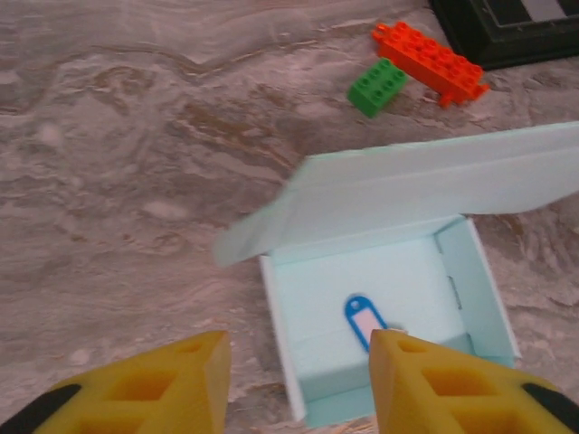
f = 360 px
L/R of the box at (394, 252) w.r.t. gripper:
right
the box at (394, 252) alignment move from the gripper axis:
right: 0.078 meters, down: 0.077 meters
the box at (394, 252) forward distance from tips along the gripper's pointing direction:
0.178 meters
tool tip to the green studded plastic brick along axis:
0.269 meters
